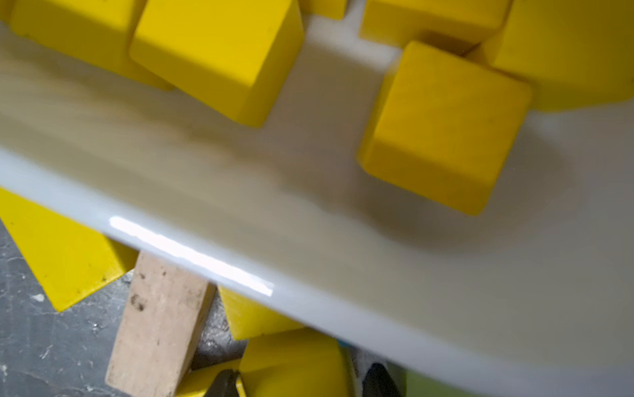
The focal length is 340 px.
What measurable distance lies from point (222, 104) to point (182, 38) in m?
0.016

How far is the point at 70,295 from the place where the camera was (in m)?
0.105

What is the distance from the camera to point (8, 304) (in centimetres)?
12.3

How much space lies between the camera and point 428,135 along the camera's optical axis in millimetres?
78

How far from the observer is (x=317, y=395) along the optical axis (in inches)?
3.43

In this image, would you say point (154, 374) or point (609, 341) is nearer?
point (609, 341)

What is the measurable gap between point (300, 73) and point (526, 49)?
5.9 cm

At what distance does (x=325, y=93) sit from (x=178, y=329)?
86 millimetres

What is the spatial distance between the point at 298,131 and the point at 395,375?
74 millimetres

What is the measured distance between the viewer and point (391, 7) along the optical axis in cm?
7.8

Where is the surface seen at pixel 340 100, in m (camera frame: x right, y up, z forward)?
(0.007, 0.028, 0.105)

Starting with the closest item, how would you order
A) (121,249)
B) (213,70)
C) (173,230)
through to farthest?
1. (173,230)
2. (213,70)
3. (121,249)

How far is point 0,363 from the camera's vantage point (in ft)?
0.415

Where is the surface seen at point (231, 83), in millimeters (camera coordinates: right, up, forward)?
(-20, 25, 78)

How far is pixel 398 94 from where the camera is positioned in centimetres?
7.8

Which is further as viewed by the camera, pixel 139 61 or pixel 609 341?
pixel 139 61

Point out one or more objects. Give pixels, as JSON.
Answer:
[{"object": "white bin", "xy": [499, 331]}]

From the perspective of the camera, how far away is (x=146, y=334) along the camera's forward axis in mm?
108
